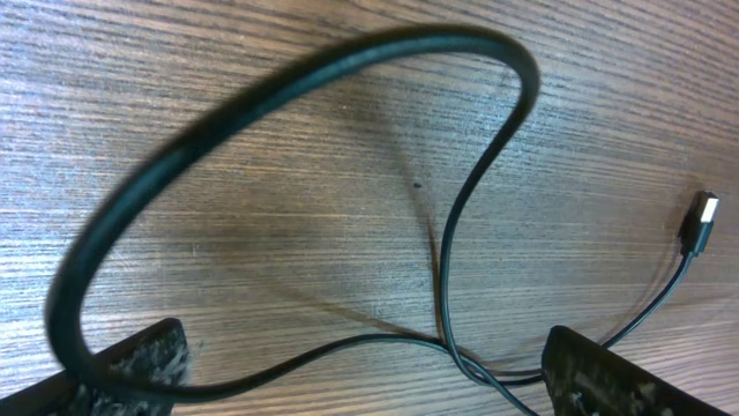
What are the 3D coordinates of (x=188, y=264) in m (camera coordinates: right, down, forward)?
(-0.055, 0.017, 0.114)

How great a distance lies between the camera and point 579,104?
0.456ft

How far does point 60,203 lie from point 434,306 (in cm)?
13.1

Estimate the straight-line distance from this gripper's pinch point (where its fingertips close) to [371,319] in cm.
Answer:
5.4

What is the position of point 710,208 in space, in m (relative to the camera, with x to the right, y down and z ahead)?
(0.170, 0.000, 0.184)

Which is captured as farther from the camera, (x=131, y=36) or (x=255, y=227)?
(x=255, y=227)

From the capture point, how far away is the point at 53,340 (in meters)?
0.109

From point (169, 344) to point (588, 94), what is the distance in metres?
0.157

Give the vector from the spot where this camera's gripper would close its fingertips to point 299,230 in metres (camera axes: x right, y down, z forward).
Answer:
(-0.022, -0.027, 0.027)

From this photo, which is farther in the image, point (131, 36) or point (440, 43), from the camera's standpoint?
point (440, 43)

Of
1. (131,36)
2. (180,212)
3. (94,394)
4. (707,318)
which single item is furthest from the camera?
(707,318)

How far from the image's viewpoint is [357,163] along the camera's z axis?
0.390ft

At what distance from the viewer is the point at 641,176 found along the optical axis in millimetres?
169

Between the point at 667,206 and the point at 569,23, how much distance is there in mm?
119

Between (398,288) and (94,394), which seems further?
(398,288)

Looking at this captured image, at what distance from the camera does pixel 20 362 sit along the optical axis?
0.109 m

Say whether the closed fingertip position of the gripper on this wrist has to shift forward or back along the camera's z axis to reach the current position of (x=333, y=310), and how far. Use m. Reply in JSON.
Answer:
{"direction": "forward", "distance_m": 0.045}

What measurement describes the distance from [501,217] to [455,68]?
0.063 m

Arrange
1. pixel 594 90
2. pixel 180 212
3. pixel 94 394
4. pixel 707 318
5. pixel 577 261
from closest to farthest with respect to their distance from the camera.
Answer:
pixel 94 394 < pixel 180 212 < pixel 594 90 < pixel 577 261 < pixel 707 318

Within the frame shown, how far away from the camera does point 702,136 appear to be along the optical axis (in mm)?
172

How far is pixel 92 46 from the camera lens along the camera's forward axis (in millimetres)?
85

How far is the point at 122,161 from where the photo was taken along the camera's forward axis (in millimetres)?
96

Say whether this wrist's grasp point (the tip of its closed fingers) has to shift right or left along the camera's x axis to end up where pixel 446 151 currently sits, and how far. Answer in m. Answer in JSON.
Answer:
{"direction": "right", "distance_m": 0.027}

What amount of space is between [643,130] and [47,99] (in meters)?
0.203

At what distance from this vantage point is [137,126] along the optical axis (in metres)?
0.094

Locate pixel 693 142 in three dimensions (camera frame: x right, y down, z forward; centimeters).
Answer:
(14.9, -3.1, 17.1)

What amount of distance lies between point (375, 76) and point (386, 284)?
76 millimetres
